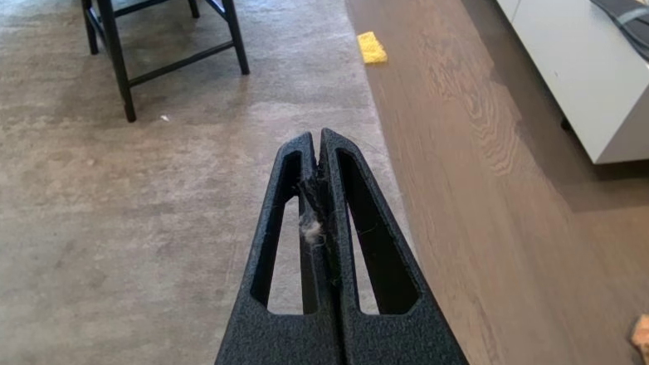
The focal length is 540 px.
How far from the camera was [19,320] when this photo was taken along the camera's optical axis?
118.2cm

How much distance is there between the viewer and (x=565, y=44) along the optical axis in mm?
1480

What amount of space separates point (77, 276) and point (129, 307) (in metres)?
0.163

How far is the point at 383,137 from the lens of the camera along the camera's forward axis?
5.182 feet

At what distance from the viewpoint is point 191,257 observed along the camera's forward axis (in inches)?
51.37

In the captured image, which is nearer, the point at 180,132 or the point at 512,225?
the point at 512,225

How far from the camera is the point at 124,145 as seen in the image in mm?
1514

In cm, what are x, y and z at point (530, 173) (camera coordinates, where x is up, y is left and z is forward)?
(2.3, -55.5, 152.3)

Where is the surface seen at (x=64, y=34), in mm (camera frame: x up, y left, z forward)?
(526, 927, 1811)

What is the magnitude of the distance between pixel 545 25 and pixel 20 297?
1571 mm

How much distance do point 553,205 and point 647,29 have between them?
47.0 cm

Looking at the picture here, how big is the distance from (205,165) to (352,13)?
0.842m

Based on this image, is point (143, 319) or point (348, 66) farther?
point (348, 66)

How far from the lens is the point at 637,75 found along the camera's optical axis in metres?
1.224

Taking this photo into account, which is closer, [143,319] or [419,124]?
[143,319]

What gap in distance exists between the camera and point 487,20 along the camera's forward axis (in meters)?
1.945

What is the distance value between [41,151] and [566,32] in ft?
4.885

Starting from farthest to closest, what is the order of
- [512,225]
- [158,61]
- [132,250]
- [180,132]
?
[158,61], [180,132], [512,225], [132,250]

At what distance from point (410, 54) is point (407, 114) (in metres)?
0.284

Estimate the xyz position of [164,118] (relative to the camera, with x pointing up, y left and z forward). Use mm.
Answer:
(194, 488, 1584)

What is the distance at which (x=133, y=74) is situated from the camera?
168.4 cm

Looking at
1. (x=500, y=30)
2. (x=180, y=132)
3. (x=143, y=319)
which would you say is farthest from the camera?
(x=500, y=30)

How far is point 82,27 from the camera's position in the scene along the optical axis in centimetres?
183.9
